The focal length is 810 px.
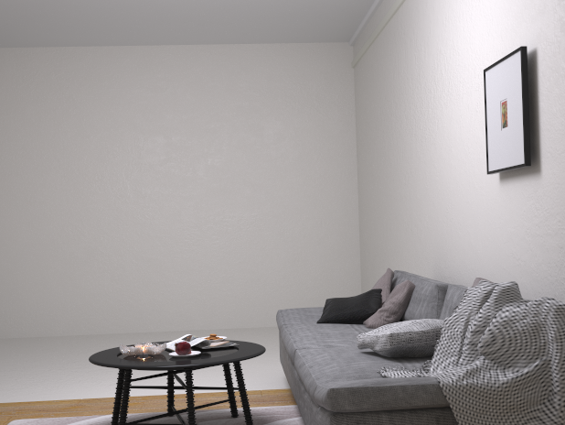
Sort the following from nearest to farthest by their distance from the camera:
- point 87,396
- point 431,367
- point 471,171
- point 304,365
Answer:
point 431,367
point 304,365
point 471,171
point 87,396

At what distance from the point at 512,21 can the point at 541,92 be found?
0.55m

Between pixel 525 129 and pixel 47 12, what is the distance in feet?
17.4

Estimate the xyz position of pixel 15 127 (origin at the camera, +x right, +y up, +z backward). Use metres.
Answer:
(-2.97, 0.94, -9.03)

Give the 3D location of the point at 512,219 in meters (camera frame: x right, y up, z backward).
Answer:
(1.21, -0.04, -4.26)

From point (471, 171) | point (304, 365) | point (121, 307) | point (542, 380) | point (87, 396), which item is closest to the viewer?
point (542, 380)

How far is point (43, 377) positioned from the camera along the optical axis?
6342 millimetres

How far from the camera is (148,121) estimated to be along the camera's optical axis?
9.14 m

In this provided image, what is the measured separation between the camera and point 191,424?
13.1ft

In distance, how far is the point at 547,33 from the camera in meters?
3.74

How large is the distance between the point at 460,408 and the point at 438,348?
55 centimetres

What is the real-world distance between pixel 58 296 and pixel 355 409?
6.69 meters

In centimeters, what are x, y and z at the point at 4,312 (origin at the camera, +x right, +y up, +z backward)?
(-308, -111, -898)

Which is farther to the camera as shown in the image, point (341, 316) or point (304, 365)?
point (341, 316)

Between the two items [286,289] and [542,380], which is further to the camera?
[286,289]

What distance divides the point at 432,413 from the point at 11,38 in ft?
23.2

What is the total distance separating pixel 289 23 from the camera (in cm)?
838

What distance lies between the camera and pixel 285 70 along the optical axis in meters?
9.26

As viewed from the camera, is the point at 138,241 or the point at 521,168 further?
the point at 138,241

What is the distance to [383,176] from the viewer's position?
7741 mm

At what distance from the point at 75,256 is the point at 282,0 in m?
3.69

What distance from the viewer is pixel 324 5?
7768 millimetres

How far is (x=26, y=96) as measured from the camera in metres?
9.06
